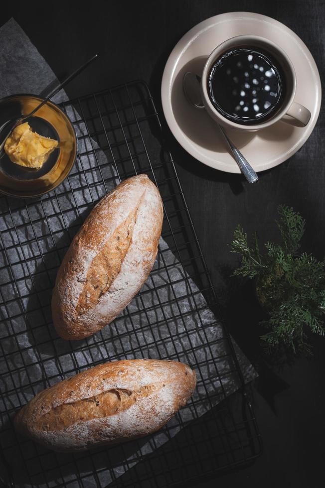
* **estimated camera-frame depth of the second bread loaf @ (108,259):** 557 millimetres
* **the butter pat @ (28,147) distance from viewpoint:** 566 millimetres
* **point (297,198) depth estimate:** 633 millimetres
